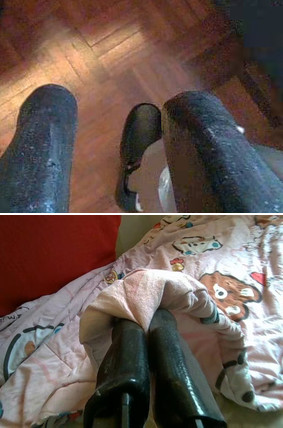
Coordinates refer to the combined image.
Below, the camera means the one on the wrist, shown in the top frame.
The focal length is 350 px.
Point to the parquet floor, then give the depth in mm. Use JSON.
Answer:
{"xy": [76, 38], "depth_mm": 639}

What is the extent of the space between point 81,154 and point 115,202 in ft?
0.347

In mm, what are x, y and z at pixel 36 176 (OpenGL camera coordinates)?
(-19, -13, -60)

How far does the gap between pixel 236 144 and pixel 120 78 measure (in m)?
0.575

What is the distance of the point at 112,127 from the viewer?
2.095 ft

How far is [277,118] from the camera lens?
66.5 cm

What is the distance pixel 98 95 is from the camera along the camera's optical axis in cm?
63.8

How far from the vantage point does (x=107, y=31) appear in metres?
0.644

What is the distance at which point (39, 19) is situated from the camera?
635 mm

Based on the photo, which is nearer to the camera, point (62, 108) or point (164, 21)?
point (62, 108)

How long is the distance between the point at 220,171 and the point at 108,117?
22.64 inches

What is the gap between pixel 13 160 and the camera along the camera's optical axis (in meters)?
0.063

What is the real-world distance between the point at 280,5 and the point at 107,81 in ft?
1.013

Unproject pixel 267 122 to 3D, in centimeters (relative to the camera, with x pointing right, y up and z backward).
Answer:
(22.6, -2.8, -66.3)

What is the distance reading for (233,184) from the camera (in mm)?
65

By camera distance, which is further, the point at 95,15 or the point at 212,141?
the point at 95,15

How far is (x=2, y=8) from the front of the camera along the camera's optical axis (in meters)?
0.623
